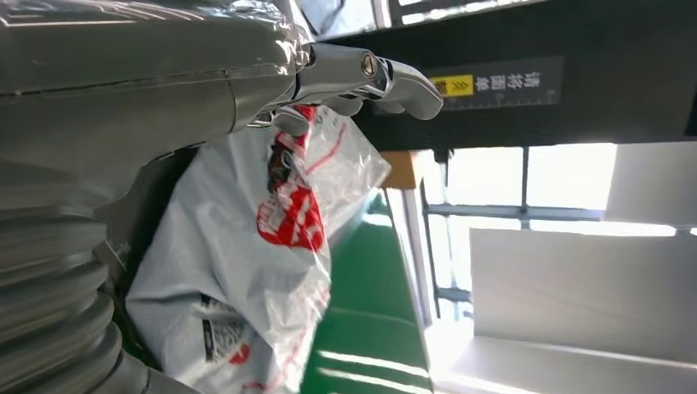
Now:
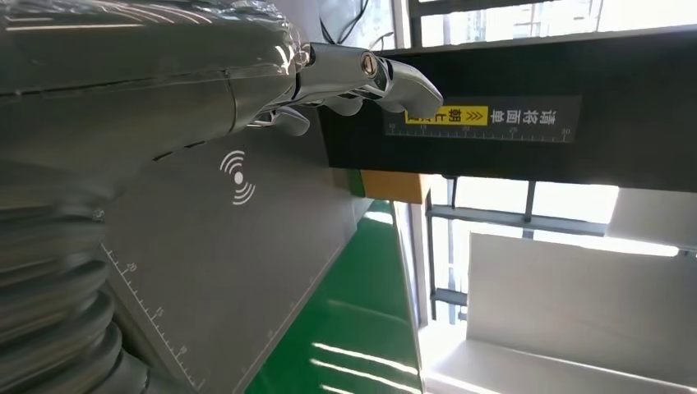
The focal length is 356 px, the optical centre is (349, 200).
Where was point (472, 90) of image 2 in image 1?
[455, 60]
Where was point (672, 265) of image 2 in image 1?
[671, 244]
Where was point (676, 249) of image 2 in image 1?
[673, 230]
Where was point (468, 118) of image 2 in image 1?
[454, 89]
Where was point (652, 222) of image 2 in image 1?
[647, 203]
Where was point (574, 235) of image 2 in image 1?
[570, 221]
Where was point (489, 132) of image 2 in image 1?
[476, 101]
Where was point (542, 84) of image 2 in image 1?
[523, 47]
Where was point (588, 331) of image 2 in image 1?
[595, 317]
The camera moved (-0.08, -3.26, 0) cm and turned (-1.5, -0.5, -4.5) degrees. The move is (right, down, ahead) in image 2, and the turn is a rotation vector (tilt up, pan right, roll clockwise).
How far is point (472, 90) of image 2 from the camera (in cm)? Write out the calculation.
Same point in image 1: (455, 60)
Lens distortion: small
Without the rotation = (455, 60) rotated by (1.5, 0.5, 4.5) degrees = (471, 58)
Disparity in y = 58 - 90 = -32 px
Pixels from centre = 58 - 200 = -142 px
Depth = (focal length * move down - pixels from centre * move ahead) / disparity = (356 * (-3.26) - (-142) * 0) / (-32) = (-1160.56 - 0) / (-32) = -1160.56 / (-32) = 36.3 cm
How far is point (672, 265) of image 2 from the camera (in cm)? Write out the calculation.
Same point in image 1: (671, 244)
Lens distortion: small
Without the rotation = (671, 244) rotated by (1.5, 0.5, 4.5) degrees = (671, 260)
Disparity in y = 260 - 265 = -5 px, too small to triangulate
Depth ~ 226.5 cm
